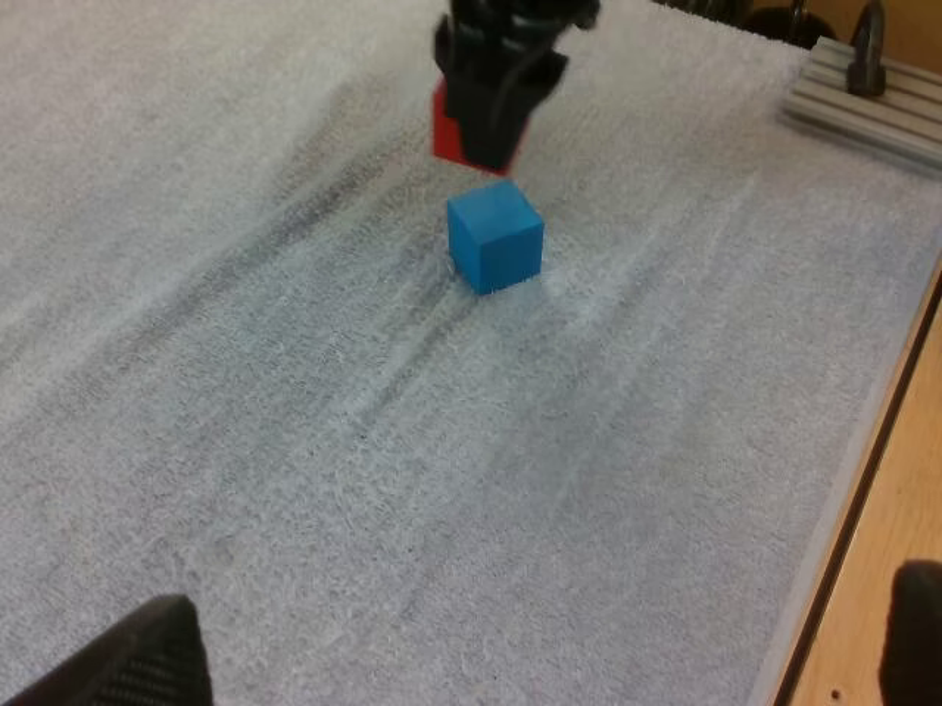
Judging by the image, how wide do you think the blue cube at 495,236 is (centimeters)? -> around 5 cm
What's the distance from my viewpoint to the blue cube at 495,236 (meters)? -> around 0.44 m
